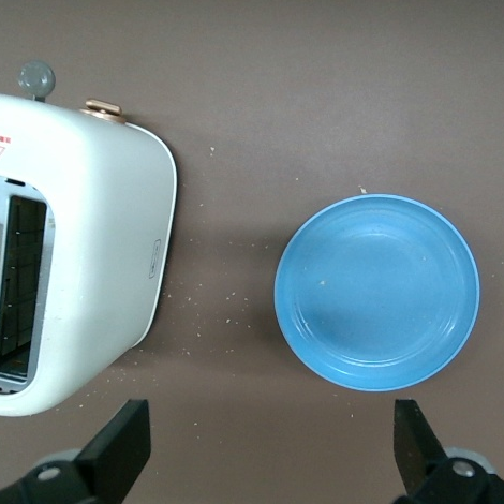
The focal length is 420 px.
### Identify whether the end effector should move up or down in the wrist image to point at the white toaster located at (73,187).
up

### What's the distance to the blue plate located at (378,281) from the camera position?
16.6 inches

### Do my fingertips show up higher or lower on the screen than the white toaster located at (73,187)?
lower

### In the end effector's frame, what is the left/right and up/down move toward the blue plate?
right: 3.5 inches, up: 0.4 inches

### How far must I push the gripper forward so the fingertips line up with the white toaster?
4.3 inches

